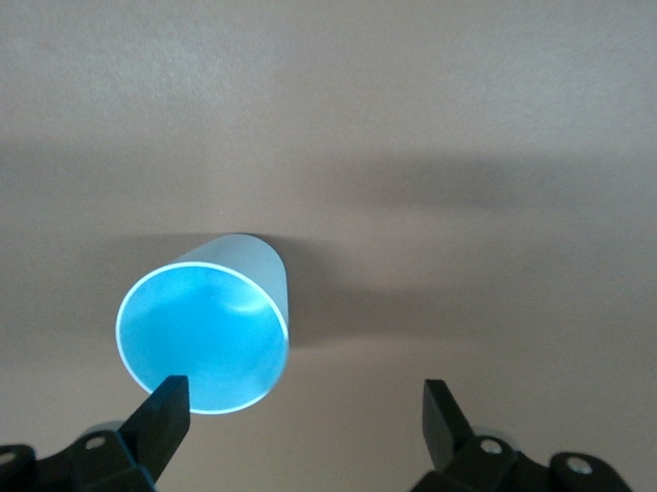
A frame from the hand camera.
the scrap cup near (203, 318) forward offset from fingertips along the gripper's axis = 8 centimeters
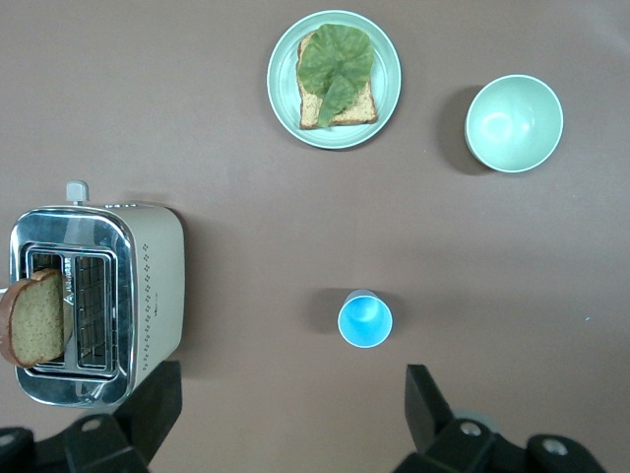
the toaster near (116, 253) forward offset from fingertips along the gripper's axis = 29 centimeters
